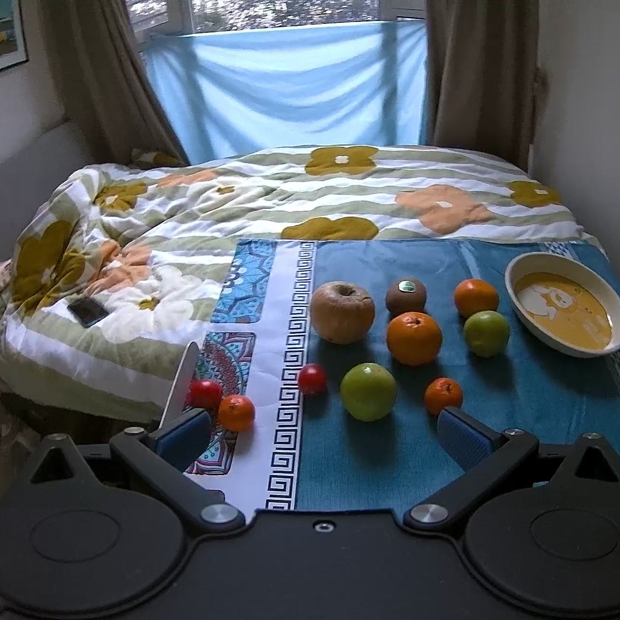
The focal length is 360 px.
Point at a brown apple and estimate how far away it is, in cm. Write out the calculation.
Position in the image: (342, 311)
Edges: (310, 312), (374, 312)
Apparent span = 374 - 310 = 64 px
Real span ≈ 7.1 cm
Depth = focal length × real span / apparent span = 360 × 7.1 / 64 = 39.9 cm
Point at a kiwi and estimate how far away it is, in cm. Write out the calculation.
Position in the image: (406, 295)
Edges: (385, 300), (425, 292)
Apparent span = √((425 - 385)² + (300 - 292)²) = 41 px
Real span ≈ 5.2 cm
Depth = focal length × real span / apparent span = 360 × 5.2 / 41 = 45.7 cm
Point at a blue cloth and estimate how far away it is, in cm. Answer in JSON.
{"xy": [247, 91], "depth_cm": 141.6}
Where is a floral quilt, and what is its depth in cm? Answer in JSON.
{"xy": [143, 242], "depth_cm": 101.2}
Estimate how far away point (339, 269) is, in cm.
52.4
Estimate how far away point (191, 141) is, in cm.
158.3
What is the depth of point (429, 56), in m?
1.198
